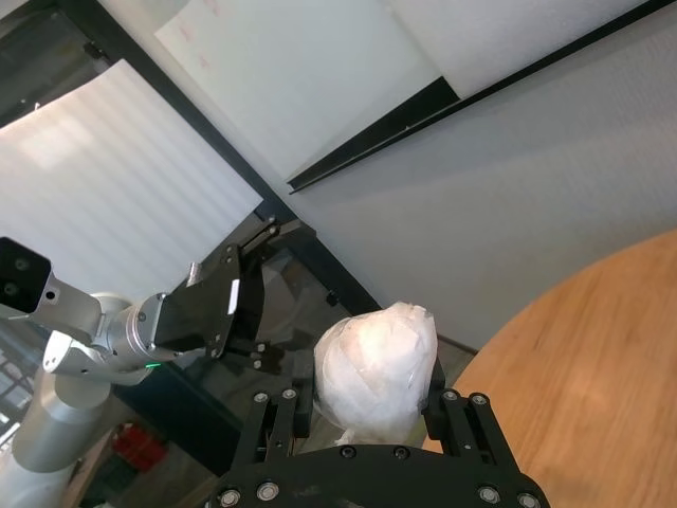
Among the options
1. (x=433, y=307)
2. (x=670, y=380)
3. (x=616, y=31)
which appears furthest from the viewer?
(x=433, y=307)

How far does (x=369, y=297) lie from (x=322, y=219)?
0.715 metres

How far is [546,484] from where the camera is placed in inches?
14.68

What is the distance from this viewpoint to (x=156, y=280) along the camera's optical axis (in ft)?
6.726

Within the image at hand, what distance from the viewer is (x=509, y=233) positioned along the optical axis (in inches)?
34.32

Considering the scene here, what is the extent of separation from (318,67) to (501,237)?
1.829 ft

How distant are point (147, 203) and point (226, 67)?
3.042 feet

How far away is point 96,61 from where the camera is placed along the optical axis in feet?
6.916

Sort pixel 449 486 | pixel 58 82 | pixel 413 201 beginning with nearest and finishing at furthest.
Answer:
1. pixel 449 486
2. pixel 413 201
3. pixel 58 82

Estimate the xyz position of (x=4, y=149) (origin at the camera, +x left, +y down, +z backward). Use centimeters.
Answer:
(142.8, -45.7, -176.8)

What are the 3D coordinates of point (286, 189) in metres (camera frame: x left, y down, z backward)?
(0.255, -0.324, -2.039)

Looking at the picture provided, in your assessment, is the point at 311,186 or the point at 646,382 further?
the point at 311,186

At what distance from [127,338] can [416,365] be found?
0.283 meters

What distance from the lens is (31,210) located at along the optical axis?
5.952ft

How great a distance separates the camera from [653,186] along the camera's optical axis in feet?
1.743

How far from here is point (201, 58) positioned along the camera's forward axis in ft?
4.953

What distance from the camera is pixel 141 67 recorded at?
79.35 inches

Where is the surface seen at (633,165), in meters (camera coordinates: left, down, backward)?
(-0.377, -0.116, -0.528)

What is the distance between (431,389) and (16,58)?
8.771 feet

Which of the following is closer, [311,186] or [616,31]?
[616,31]

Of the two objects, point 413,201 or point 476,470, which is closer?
point 476,470

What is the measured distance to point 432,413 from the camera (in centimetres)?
13.0

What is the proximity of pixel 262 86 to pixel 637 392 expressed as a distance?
48.10 inches
